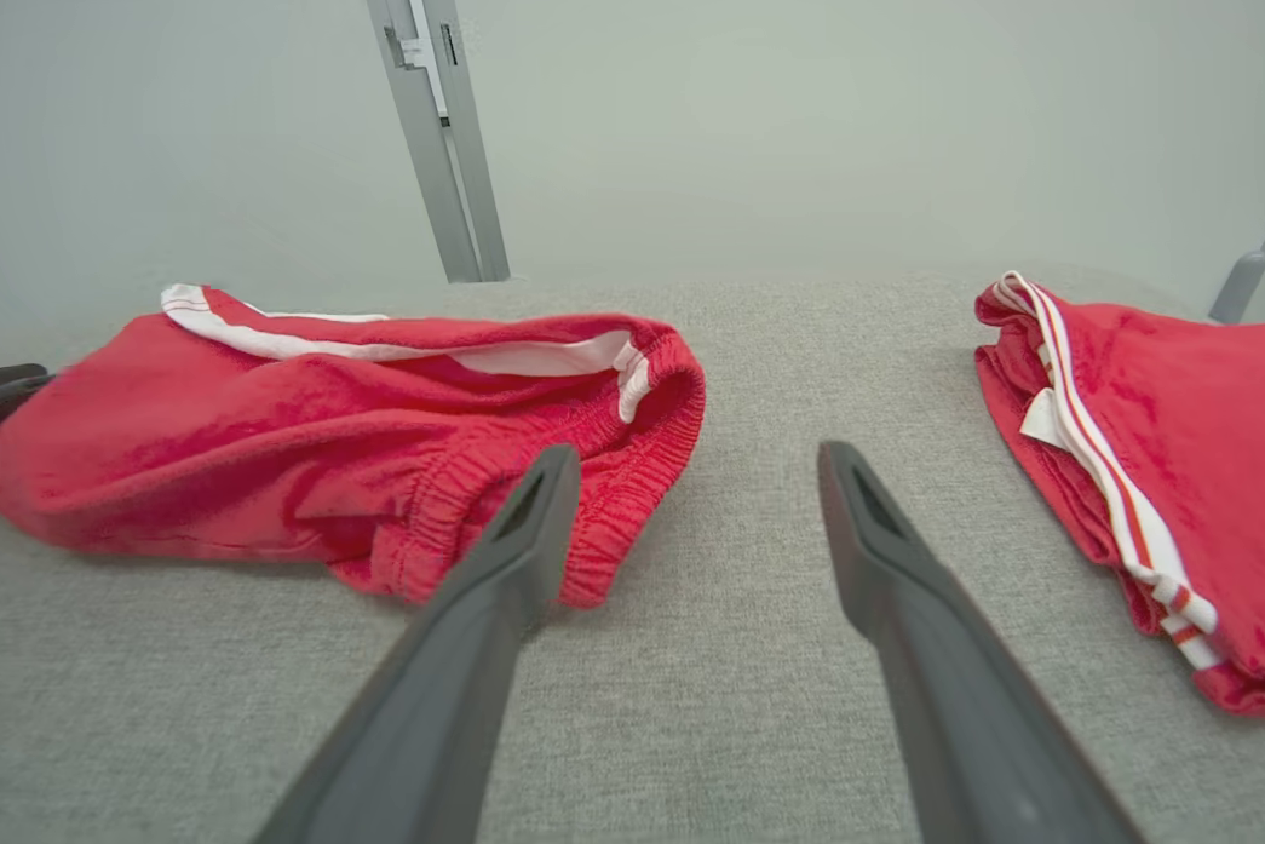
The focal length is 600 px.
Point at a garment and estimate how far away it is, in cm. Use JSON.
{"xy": [300, 451], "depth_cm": 18.1}
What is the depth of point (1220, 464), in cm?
21.2
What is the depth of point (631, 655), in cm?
17.9
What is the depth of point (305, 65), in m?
0.58
